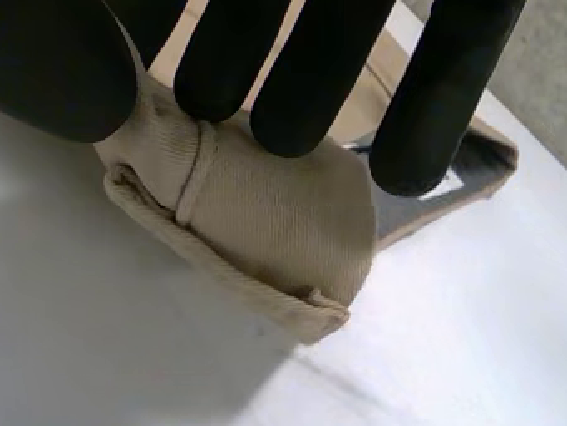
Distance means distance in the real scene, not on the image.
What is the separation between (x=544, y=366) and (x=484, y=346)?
0.144 feet

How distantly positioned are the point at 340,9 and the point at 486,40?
1.07 inches

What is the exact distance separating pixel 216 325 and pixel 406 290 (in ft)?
0.358

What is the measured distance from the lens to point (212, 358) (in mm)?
178

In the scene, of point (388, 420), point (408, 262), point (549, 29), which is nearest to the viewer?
point (388, 420)

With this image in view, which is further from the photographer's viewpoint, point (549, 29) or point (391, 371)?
point (549, 29)

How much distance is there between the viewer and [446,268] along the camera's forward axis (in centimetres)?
30.8

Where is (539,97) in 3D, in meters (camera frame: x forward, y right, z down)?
(0.643, 0.240, -0.110)

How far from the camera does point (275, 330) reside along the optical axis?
0.203 metres

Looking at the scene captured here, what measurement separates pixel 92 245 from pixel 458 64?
0.102 metres

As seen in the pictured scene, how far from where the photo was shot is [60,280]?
15.9cm

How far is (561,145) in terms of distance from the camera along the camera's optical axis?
0.641 metres

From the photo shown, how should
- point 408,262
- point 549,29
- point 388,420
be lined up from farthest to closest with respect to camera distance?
point 549,29 → point 408,262 → point 388,420

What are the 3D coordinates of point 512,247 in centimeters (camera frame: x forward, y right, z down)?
(38.5, 12.7, 1.8)

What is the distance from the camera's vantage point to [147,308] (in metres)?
0.172

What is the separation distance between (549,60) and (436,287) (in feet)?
1.391

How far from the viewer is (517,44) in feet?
2.109

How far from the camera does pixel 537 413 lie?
278mm

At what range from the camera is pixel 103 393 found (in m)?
0.151

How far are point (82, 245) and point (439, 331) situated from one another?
15.6cm

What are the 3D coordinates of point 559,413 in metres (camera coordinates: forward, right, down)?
(0.291, 0.114, 0.083)

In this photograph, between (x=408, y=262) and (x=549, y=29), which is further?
(x=549, y=29)

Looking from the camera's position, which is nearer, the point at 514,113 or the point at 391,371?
the point at 391,371
